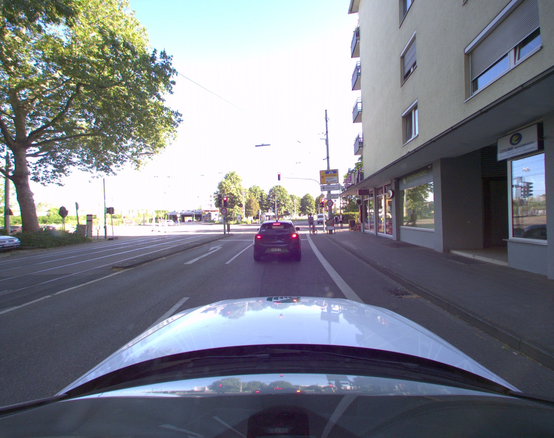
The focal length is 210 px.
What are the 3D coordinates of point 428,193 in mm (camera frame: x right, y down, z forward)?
(6389, -1061, 8993)

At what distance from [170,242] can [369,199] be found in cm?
1424

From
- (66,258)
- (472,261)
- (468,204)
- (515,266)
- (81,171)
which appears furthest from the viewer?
(81,171)

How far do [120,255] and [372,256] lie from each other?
10.3m

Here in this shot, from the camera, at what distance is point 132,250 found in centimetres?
1063

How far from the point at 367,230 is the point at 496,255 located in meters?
10.0

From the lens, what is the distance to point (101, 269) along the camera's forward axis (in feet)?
20.7

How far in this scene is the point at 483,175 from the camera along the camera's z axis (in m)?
7.12

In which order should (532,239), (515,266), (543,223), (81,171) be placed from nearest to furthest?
(543,223)
(532,239)
(515,266)
(81,171)

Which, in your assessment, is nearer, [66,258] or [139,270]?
[139,270]

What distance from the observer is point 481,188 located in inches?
280

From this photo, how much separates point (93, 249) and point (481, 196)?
58.1 feet

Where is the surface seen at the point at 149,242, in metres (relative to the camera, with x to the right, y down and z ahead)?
(-9.00, 1.69, 14.26)

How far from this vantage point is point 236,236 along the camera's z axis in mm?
17625

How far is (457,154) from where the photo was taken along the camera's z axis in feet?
22.0

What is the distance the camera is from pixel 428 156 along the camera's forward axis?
268 inches

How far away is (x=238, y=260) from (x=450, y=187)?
7.68m

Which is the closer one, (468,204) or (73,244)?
(468,204)

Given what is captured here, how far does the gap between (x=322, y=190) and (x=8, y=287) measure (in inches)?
653

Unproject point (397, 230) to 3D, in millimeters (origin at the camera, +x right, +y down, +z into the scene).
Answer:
(5925, 633, 10565)

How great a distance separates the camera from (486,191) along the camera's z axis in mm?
7110

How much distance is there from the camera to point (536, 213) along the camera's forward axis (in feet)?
14.2

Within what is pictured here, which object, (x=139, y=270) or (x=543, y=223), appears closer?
(x=543, y=223)
